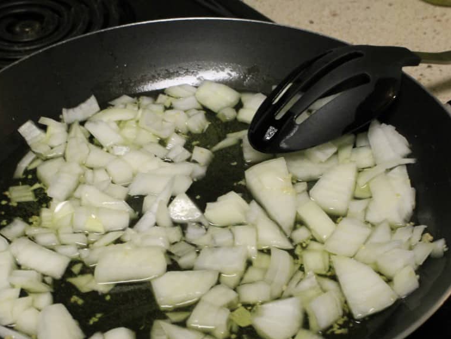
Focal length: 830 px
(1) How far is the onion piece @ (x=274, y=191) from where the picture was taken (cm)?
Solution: 45.7 centimeters.
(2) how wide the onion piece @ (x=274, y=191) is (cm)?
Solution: 2.2 centimeters.
